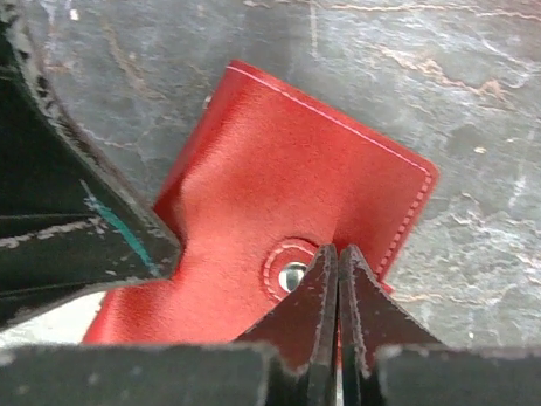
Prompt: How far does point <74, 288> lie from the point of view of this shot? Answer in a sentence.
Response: The scene depth at point <74, 288> is 13.9 cm.

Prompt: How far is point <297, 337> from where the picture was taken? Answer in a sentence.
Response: By my estimate, point <297, 337> is 8.2 cm from the camera.

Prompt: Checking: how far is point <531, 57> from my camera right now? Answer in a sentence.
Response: From the lens, point <531, 57> is about 16.9 cm away.

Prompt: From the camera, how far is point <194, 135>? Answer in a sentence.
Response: Point <194, 135> lies at roughly 16.1 cm from the camera.

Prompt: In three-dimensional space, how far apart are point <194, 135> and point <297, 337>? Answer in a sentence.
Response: The segment joining point <194, 135> and point <297, 337> has a length of 9.4 cm.

